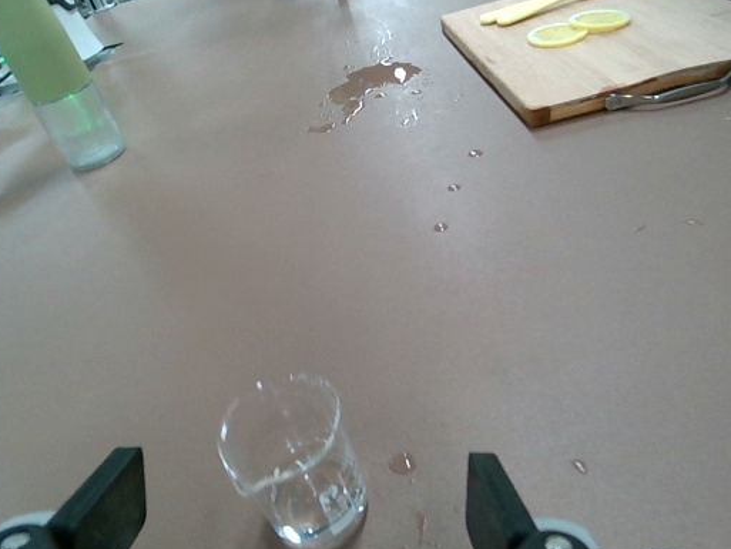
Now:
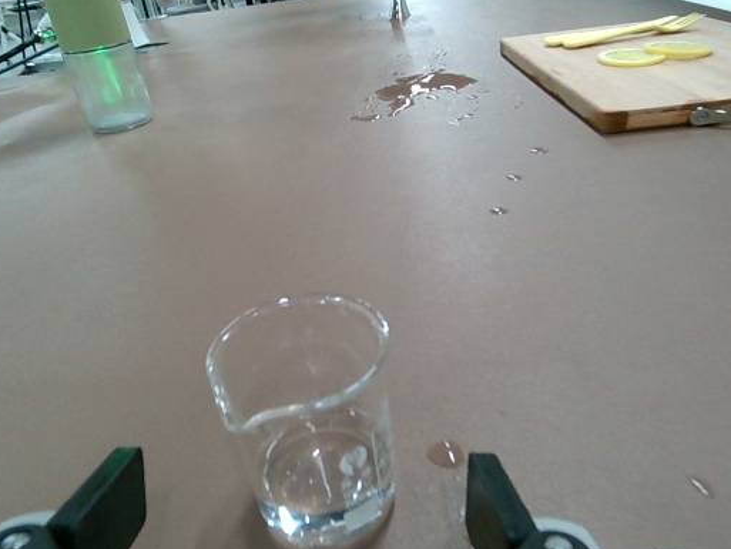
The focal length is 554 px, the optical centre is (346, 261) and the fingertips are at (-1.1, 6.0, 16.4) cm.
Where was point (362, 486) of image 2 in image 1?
[338, 509]
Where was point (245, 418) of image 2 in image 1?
[251, 483]
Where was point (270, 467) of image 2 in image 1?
[276, 502]
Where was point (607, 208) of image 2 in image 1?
[531, 215]
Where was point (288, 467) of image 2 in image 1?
[289, 493]
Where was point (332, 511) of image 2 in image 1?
[322, 523]
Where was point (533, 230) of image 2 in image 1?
[469, 245]
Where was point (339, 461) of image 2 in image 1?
[319, 496]
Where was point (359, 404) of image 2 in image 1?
[328, 455]
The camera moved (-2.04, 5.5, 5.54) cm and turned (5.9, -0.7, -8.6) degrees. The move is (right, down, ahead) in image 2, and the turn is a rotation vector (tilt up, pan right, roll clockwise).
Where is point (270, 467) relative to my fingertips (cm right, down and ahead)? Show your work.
In image 1: (276, 502)
Lens distortion: small
Corrected for the turn = (276, 502) rotated by (-5.9, 0.7, 8.6) degrees = (238, 559)
Shift in y = 559 − 467 = 92 px
Pixels from centre = 559 − 261 = 298 px
Depth = (focal length × move down − pixels from centre × move ahead) ÷ shift = (554 × 5.5 − 298 × 5.54) ÷ 92 = (3047 − 1650.92) ÷ 92 = 1396.08 ÷ 92 = 15.2 cm
Right of the camera = (x − centre x) × depth ÷ focal length = (270 − 346) × 15.2 ÷ 554 = -2.1 cm
Down from the camera = (y − centre y) × depth ÷ focal length = (467 − 261) × 15.2 ÷ 554 = 5.7 cm
From the fingertips = (right, down, depth) − fingertips = (-2.1, 5.7, 15.2) − (-1.1, 6.0, 16.4) = (-1.0, -0.3, -1.2) cm
Between the fingers? yes
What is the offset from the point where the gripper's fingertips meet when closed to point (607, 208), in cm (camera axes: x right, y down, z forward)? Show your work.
In image 1: (531, 215)
Lens distortion: small
Corrected for the turn = (531, 215) rotated by (-5.9, 0.7, 8.6) degrees = (539, 301)
Shift in y = 301 − 208 = 93 px
Pixels from centre = 301 − 261 = 40 px
Depth = (focal length × move down − pixels from centre × move ahead) ÷ shift = (554 × 5.5 − 40 × 5.54) ÷ 93 = (3047 − 221.6) ÷ 93 = 2825.4 ÷ 93 = 30.4 cm
Right of the camera ≈ 14.5 cm
Down from the camera ≈ -2.9 cm
From the fingertips = (right, down, depth) − fingertips = (14.5, -2.9, 30.4) − (-1.1, 6.0, 16.4) = (15.6, -8.9, 14.0) cm
Between the fingers? no
